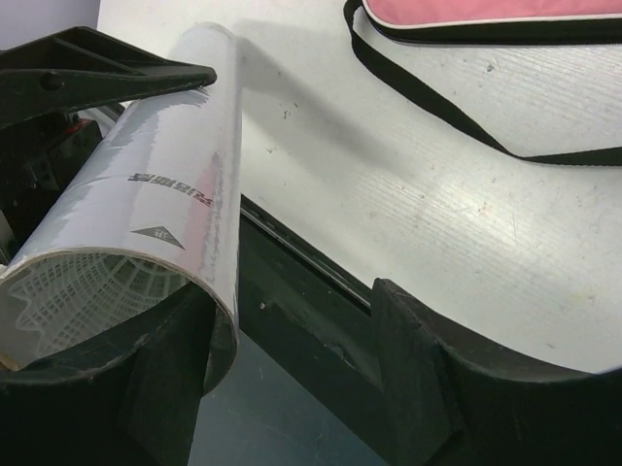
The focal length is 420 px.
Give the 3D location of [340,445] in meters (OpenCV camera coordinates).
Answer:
(0.034, 0.242, 0.480)

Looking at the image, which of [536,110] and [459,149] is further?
[459,149]

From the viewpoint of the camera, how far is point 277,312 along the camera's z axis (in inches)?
19.66

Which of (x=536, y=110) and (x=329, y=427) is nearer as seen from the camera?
(x=536, y=110)

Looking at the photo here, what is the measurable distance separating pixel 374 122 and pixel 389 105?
0.79 inches

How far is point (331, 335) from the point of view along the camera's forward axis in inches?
18.09

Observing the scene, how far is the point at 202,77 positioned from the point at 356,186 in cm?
21.6

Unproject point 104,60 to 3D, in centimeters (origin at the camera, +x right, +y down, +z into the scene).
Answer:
(-10.3, -8.6, 20.6)

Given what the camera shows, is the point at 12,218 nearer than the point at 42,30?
Yes

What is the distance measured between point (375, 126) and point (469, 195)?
10.4 centimetres

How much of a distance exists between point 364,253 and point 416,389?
1.070 ft

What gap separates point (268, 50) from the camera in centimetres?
43.5

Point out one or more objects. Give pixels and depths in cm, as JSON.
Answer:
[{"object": "white shuttlecock", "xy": [78, 292], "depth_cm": 13.6}]

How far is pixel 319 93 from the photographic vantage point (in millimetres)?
411

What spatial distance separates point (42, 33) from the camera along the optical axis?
58.3 centimetres

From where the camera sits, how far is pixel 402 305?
0.111 m

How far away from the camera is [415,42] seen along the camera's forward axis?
1.136ft

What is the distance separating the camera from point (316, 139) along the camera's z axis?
0.423 metres
